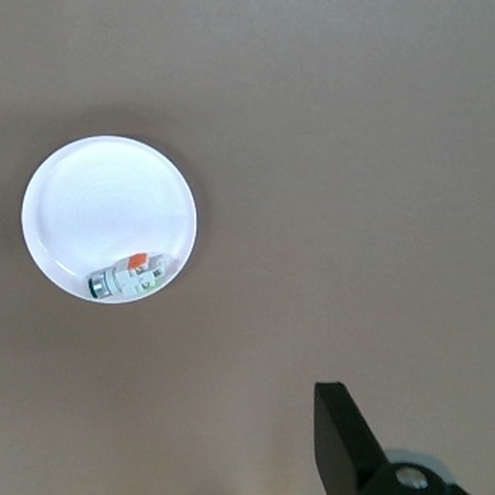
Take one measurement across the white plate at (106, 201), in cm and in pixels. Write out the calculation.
Physical size: about 18.3 cm
Opposite edges: (23, 222), (195, 212)
Size in pixels = sqrt((195 - 23)^2 + (222 - 212)^2) = 172 px
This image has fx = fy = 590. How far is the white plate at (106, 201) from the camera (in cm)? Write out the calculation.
Depth = focal length * physical size / size in pixels = 590 * 18.3 / 172 = 62.8 cm
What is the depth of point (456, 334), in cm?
65.7
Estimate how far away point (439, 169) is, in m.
0.61
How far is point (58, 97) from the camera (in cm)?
60.4
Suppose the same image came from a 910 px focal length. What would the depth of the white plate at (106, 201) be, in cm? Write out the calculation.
Depth = focal length * physical size / size in pixels = 910 * 18.3 / 172 = 96.8 cm
